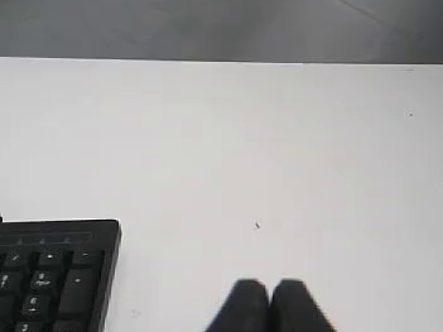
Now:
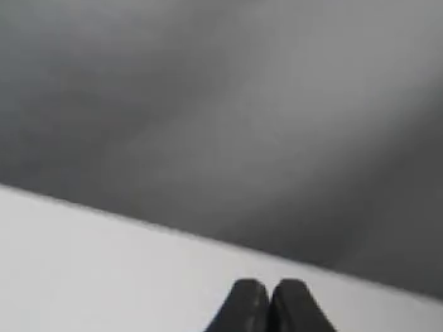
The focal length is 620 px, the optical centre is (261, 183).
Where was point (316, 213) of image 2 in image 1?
[401, 47]
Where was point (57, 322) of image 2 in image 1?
[207, 92]
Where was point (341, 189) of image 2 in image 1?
[416, 15]
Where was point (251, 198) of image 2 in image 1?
[340, 50]
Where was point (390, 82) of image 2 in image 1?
out of view
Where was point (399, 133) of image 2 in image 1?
out of view
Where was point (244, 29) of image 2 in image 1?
out of view
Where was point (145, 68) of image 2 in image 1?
out of view
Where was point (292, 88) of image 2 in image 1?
out of view
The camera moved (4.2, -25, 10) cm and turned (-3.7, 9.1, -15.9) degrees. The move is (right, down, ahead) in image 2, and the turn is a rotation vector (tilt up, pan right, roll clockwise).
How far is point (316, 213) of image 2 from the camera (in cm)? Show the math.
In image 1: (401, 47)
Lens distortion: small
Corrected for the turn = (401, 47) rotated by (3.7, -9.1, 15.9) degrees = (339, 39)
Disparity in y = 39 - 213 = -174 px
Pixels from centre = 39 - 183 = -144 px
Depth = (focal length · move down - pixels from centre · move ahead) / disparity = (620 · (-25) - (-144) · 10) / (-174) = (-15500 - (-1440)) / (-174) = -14060 / (-174) = 80.8 cm
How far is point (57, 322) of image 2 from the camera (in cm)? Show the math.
In image 1: (207, 92)
Lens distortion: small
Corrected for the turn = (207, 92) rotated by (3.7, -9.1, 15.9) degrees = (140, 23)
Disparity in y = 23 - 322 = -299 px
Pixels from centre = 23 - 183 = -160 px
Depth = (focal length · move down - pixels from centre · move ahead) / disparity = (620 · (-25) - (-160) · 10) / (-299) = (-15500 - (-1600)) / (-299) = -13900 / (-299) = 46.5 cm
